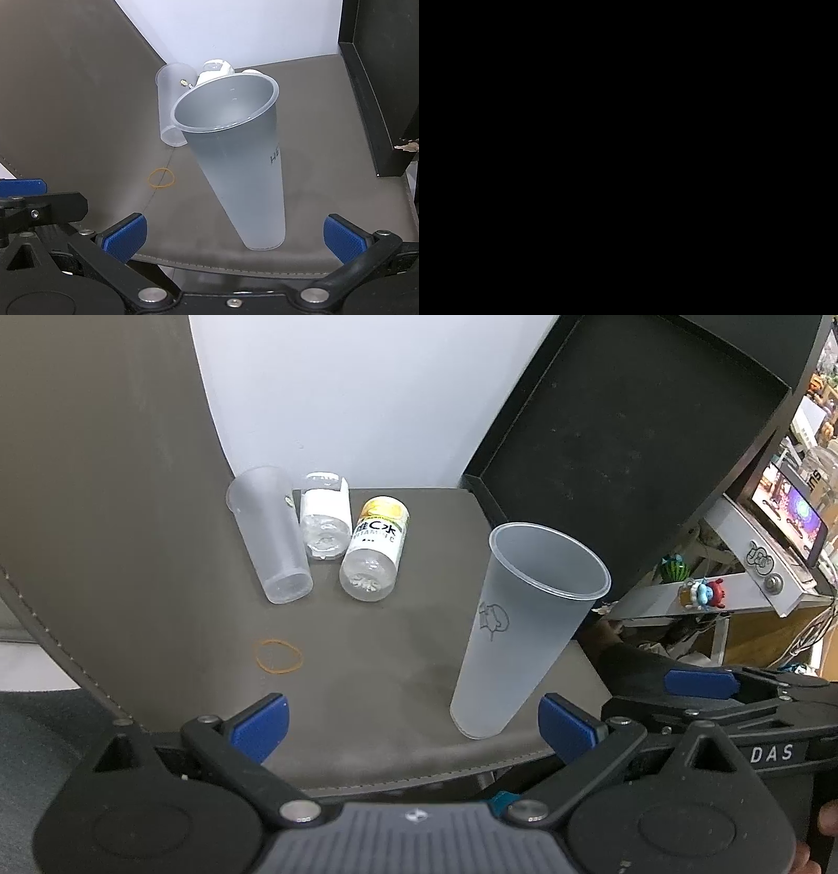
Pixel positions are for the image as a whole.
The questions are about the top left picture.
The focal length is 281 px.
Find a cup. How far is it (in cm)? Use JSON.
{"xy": [238, 160], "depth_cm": 19.6}
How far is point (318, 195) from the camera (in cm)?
34.3
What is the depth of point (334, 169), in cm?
36.2
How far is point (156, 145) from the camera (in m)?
0.478
